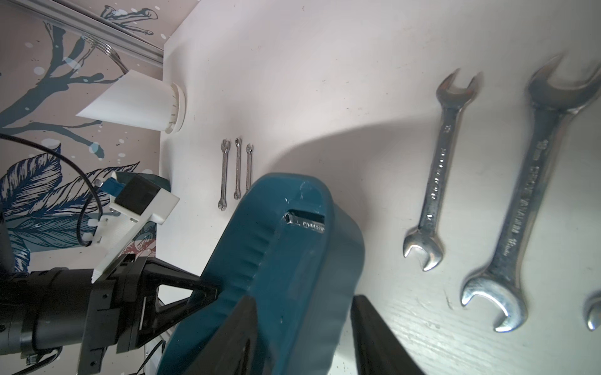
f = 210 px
**Question:** Compute the distance between the fingertips and the small wrench at [226, 142]. Answer in centimetres.
**Answer:** 34.4

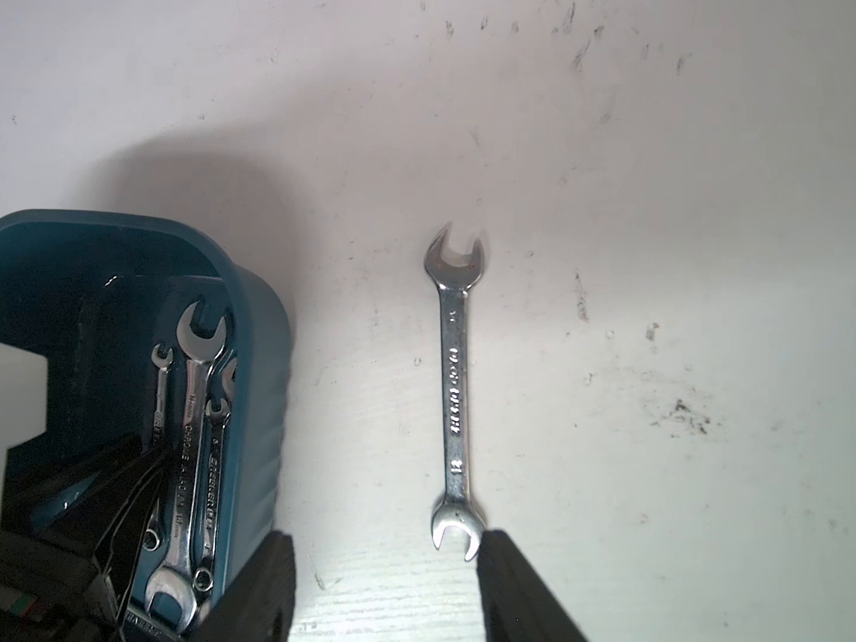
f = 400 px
**Question:** Compute the distance between the fingertips and the small wrench at [162, 357]. Answer in centimetres.
**Answer:** 19.3

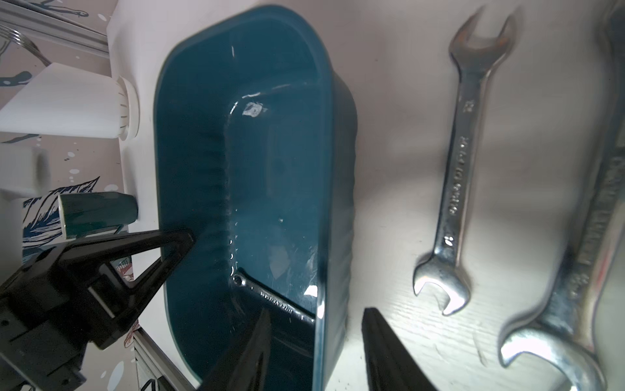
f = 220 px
**Question:** Compute the distance between the fingertips and the wrench at [476, 61]. Answer in centimetres.
**Answer:** 14.3

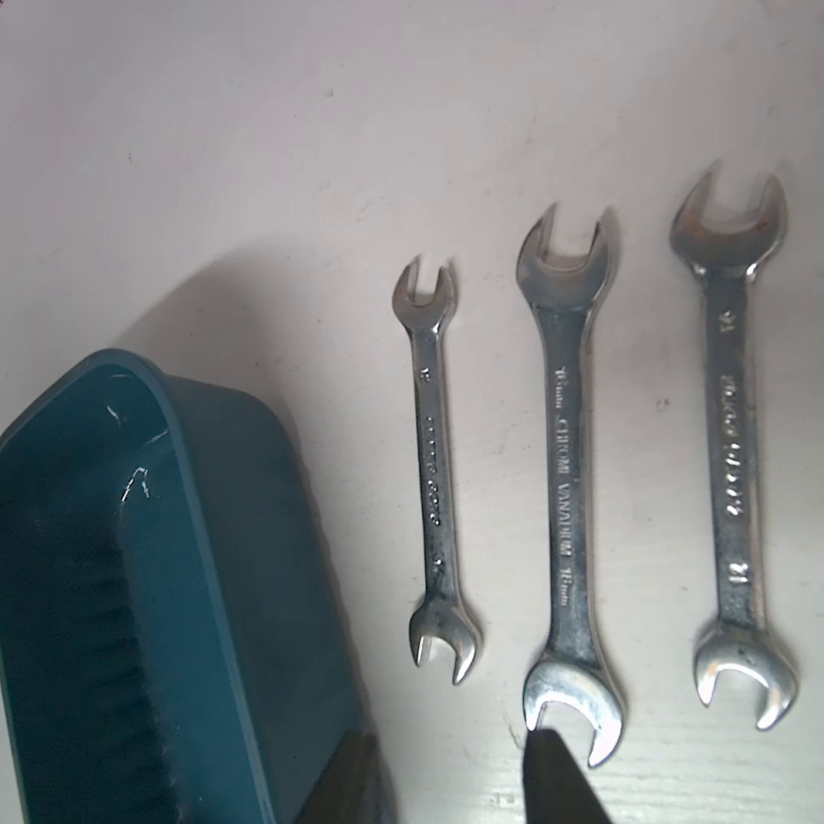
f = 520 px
**Question:** Compute the distance between the fingertips and the dark teal storage box at [182, 702]. Answer in centimetres.
**Answer:** 22.7

